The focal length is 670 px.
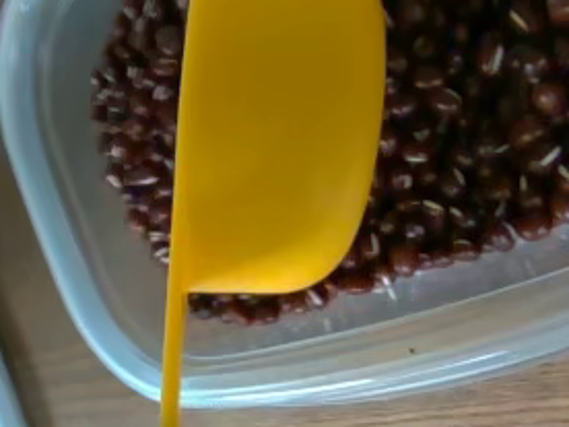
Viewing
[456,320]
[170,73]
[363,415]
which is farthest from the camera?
[363,415]

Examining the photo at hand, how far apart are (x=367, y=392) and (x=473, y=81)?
0.067 metres

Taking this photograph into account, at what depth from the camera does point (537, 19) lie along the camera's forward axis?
0.434ft

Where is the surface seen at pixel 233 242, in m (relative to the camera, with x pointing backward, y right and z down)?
(-0.094, -0.007, 0.004)

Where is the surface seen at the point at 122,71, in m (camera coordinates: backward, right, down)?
(-0.177, -0.044, -0.038)

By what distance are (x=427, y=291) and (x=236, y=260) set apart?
0.068 meters

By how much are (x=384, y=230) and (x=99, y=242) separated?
2.98 inches

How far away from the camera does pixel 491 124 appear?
0.143m

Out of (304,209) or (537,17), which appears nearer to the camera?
(304,209)

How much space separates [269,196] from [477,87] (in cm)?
6.8

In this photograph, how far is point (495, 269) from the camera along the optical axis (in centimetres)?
14.1

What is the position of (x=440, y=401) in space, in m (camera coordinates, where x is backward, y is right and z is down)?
(-0.201, 0.044, 0.054)

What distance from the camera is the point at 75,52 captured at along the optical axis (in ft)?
0.576

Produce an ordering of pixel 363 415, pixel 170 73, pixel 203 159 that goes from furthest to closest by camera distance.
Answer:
pixel 363 415
pixel 170 73
pixel 203 159

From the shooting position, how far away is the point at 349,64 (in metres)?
0.098

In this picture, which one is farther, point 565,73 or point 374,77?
point 565,73

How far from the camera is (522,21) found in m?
0.134

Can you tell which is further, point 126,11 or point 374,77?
point 126,11

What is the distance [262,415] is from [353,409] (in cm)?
4.1

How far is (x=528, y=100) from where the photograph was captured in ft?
0.442

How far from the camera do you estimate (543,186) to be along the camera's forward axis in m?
0.136

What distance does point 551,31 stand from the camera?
0.132m

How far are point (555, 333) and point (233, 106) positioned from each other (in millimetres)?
55
